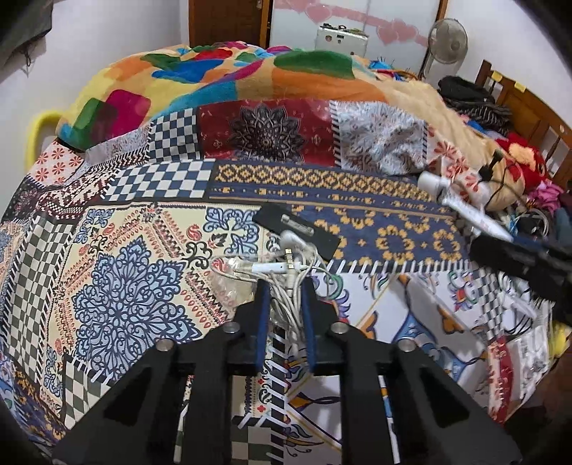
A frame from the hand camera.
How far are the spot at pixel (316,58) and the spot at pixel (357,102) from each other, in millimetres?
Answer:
128mm
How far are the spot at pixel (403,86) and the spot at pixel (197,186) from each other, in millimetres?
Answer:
545mm
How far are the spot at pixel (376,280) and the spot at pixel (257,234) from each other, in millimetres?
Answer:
106mm
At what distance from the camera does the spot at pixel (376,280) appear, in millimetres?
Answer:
165mm
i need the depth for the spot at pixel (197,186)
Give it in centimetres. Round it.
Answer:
21cm
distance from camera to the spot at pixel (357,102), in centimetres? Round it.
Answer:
28cm
